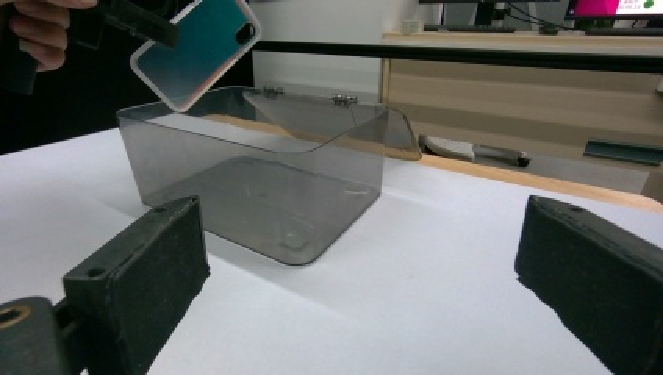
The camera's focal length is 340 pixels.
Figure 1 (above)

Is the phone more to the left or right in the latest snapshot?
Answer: left
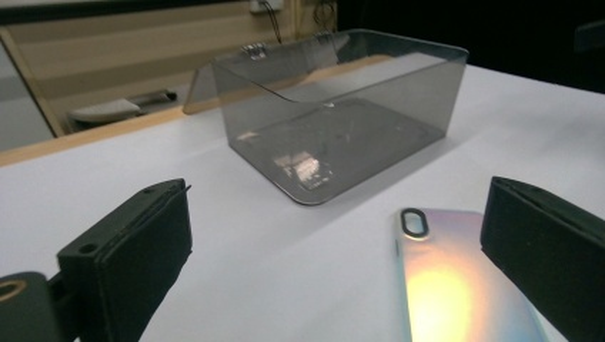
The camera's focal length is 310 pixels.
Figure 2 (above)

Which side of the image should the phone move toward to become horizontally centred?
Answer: left
